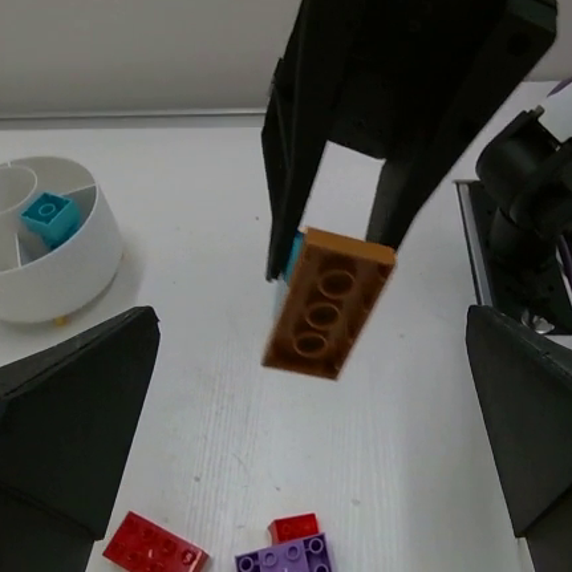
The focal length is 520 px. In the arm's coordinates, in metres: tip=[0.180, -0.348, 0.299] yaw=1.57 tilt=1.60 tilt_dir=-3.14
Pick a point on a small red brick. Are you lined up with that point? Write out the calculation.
Small red brick: pixel (296, 528)
Spot straight below the gripper: (339, 545)
Gap right in the image ≈ -0.030 m
Gap up in the image ≈ 0.008 m
Image right, in the arm's axes = (cos(yaw), sin(yaw)) = (cos(1.57), sin(1.57)) = (0.001, 1.000)
Image up, in the arm's axes = (-sin(yaw), cos(yaw)) = (-1.000, 0.001)
Move = gap right · image right + gap up · image up = -0.030 · (0.001, 1.000) + 0.008 · (-1.000, 0.001) = (-0.008, -0.030) m
New position = tip + move = (0.180, -0.348) + (-0.008, -0.030) = (0.172, -0.378) m
Distance to move = √((-0.008)² + (-0.030)²) = 0.031 m
Lined up (within 0.02 m)? 0.031 ≥ 0.02, so no
